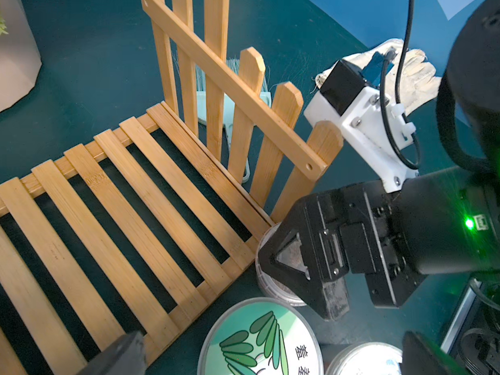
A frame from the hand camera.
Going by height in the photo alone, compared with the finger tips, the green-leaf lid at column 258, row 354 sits lower.
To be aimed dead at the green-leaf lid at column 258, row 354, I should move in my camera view down.
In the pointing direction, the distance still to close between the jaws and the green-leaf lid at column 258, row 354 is 0.049 m.
